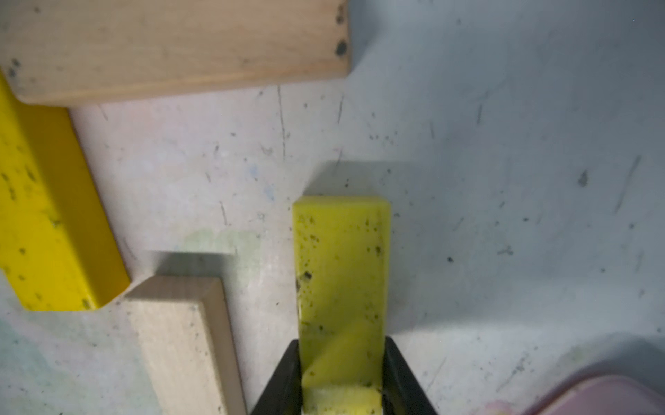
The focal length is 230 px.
Which gripper-frame move puts the fingers right at the yellow bar at (342, 269) (inches)? Answer in a sentence. -> The hand-frame displacement from the fingertips to the yellow bar at (342, 269) is 0.1 in right, 1.7 in up and 0.3 in back.
